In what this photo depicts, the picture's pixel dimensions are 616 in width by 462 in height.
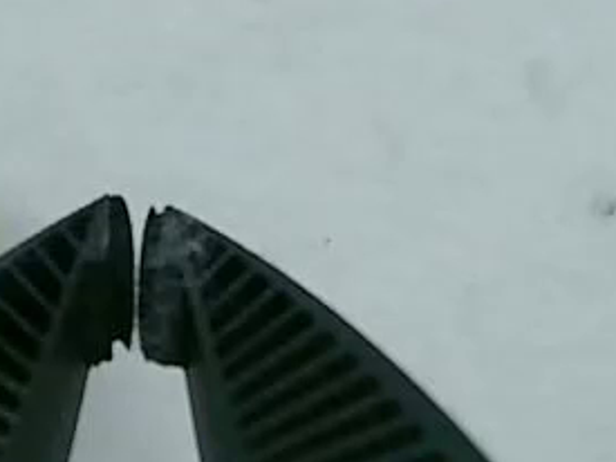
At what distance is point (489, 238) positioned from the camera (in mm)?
173

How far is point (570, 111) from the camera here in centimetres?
17.8

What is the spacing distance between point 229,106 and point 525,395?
0.068m

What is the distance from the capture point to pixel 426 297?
0.170 m

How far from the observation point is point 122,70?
0.151 m

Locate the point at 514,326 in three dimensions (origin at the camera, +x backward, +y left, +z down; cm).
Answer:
(-17.6, -3.3, 1.5)

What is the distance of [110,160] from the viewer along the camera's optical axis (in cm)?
15.1

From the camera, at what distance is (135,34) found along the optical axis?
151 mm

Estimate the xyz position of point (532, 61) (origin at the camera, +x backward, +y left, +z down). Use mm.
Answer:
(-175, -37, -28)

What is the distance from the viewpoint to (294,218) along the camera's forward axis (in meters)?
0.162

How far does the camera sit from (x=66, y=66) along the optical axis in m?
0.148

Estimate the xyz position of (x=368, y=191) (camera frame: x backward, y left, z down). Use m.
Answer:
(-0.166, -0.010, -0.006)

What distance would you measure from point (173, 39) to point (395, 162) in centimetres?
4.1

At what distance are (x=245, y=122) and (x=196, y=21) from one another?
18 millimetres

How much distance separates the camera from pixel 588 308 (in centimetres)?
18.1
